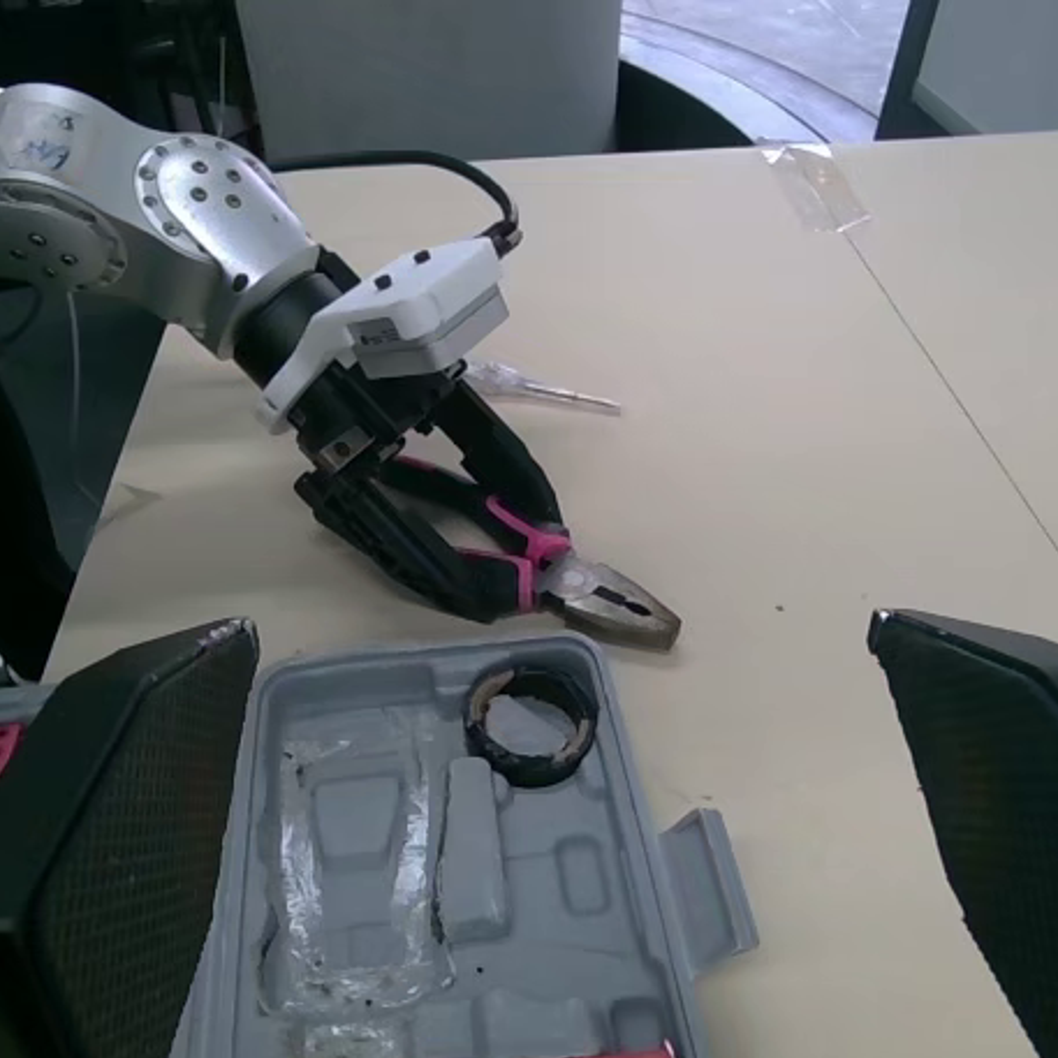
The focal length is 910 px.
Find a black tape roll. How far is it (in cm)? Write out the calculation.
Pixel: (542, 684)
Edge pixels: (477, 678), (580, 762)
Size in the image = √((580 - 477)² + (762 - 678)²) = 133 px
Physical size ≈ 4.5 cm
Depth = focal length · physical size / size in the image = 910 · 4.5 / 133 = 30.8 cm
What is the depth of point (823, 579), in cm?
35.8
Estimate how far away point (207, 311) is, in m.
0.33
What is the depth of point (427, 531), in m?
0.34
